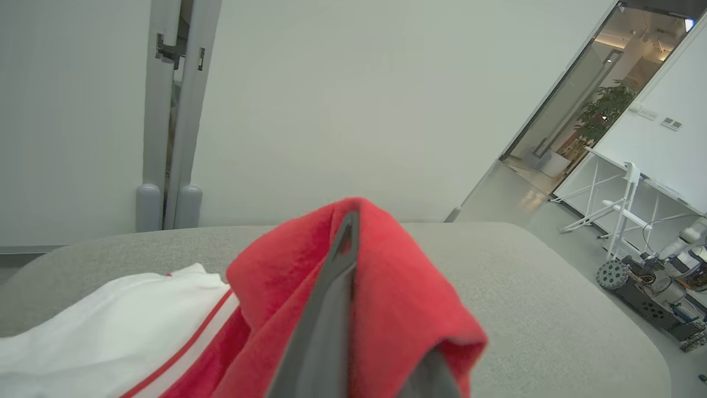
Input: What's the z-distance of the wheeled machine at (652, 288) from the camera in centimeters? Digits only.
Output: 181.2
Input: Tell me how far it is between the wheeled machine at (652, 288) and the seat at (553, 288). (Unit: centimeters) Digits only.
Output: 213.6
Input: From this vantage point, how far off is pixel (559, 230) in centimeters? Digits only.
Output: 261.8
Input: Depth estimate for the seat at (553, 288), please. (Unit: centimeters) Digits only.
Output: 57.4
